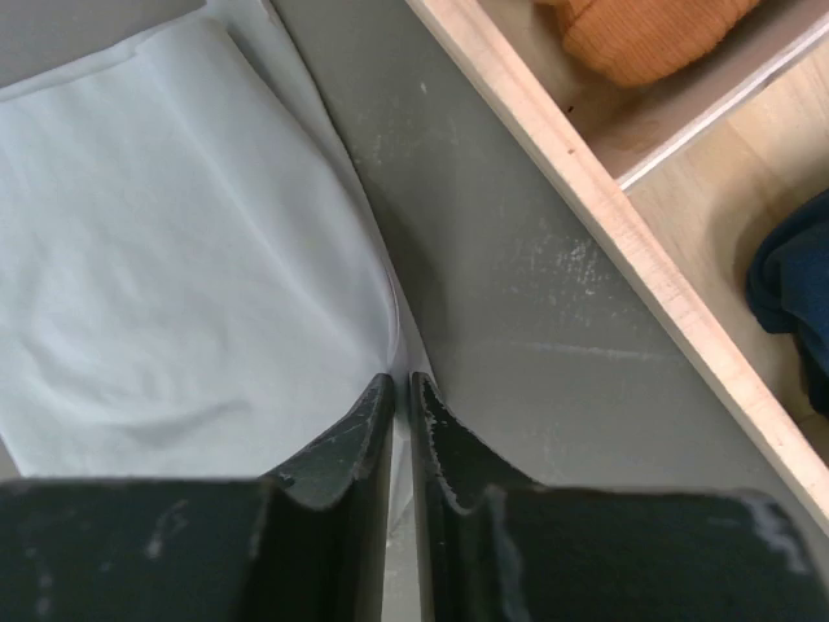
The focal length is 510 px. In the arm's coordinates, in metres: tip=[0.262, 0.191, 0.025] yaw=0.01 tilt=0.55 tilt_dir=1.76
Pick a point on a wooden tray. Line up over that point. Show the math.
Wooden tray: at (680, 219)
Where the gripper would land: (406, 366)
Offset right in the image ≈ 0.072 m
Offset up in the image ≈ 0.049 m
Image right, in the arm's axes = (cos(yaw), sin(yaw)) = (cos(0.01), sin(0.01)) = (1.000, 0.010)
Image up, in the arm's axes = (-sin(yaw), cos(yaw)) = (-0.010, 1.000)
Move = offset right · image right + offset up · image up = 0.072 · (1.000, 0.010) + 0.049 · (-0.010, 1.000) = (0.072, 0.050) m
New position = tip + move = (0.262, 0.191) + (0.072, 0.050) = (0.334, 0.241) m
Distance to move = √(0.072² + 0.050²) = 0.088 m
Already lined up (within 0.02 m)? 0.088 ≥ 0.02, so no
